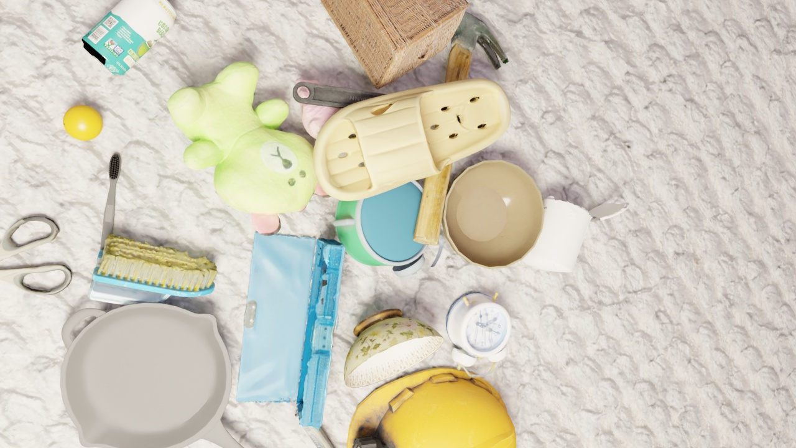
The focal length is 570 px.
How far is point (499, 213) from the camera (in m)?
0.791
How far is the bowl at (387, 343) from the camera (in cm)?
76.3
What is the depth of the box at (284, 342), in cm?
72.2
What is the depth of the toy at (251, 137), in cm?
68.9
